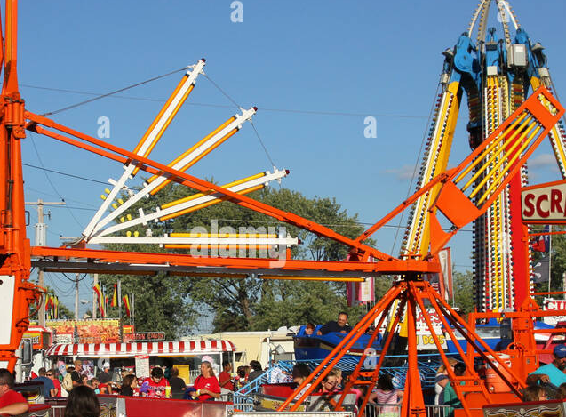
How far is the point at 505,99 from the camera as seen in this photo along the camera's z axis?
134 feet

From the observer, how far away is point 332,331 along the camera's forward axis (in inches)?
936

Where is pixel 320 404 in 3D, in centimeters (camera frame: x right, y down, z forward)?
(45, 235, 1251)

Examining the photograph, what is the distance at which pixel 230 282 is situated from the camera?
234 ft

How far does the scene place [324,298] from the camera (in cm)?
6837

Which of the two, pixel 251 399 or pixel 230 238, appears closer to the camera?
pixel 230 238

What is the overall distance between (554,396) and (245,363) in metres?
30.5

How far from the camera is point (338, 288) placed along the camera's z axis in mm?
73519

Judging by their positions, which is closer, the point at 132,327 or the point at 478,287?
the point at 478,287

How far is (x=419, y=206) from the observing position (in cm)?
3614

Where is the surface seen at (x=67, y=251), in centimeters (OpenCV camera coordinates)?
(-224, 44, 1085)

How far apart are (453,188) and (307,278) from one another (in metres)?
2.16

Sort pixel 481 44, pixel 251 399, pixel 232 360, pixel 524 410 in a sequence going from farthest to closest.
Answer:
pixel 481 44 > pixel 232 360 > pixel 251 399 > pixel 524 410

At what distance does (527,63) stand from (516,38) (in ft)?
3.62

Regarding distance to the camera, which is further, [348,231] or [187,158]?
[348,231]

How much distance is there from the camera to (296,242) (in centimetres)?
1100

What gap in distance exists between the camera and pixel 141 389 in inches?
843

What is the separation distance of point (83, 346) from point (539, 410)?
28394mm

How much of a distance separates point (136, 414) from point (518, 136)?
604cm

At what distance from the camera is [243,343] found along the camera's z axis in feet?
136

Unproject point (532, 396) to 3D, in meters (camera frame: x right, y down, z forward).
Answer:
(2.48, 1.87, 10.48)

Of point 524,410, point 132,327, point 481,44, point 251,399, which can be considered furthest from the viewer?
point 132,327

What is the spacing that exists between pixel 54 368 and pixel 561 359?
15.8 m
